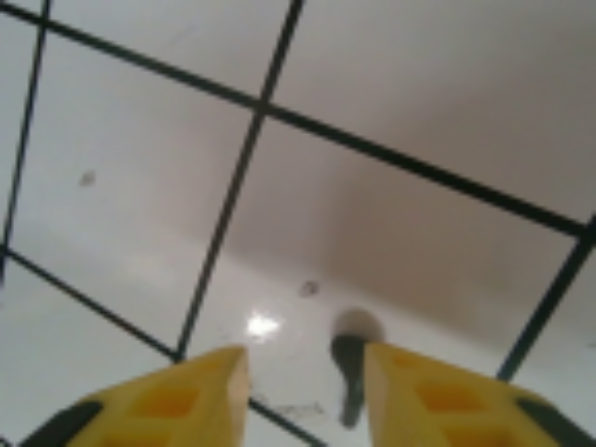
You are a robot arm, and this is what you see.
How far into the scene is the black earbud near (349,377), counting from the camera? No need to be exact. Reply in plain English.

I'd estimate 11 centimeters.

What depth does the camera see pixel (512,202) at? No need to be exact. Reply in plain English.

Estimated at 10 centimeters.

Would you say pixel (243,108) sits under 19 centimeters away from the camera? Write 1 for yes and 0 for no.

1

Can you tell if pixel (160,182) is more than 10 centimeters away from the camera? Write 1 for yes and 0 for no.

1

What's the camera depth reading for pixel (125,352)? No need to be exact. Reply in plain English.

About 15 centimeters.

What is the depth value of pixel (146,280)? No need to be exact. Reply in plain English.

Estimated at 14 centimeters.

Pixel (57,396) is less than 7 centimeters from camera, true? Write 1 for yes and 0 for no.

0

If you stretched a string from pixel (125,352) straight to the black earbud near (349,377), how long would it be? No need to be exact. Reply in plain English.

Estimated: 10 centimeters.

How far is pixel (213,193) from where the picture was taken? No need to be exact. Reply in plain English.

Pixel (213,193) sits about 13 centimeters away.

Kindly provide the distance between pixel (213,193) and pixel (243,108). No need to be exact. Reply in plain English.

Looks like 3 centimeters.

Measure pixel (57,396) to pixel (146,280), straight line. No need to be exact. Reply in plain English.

Just about 8 centimeters.

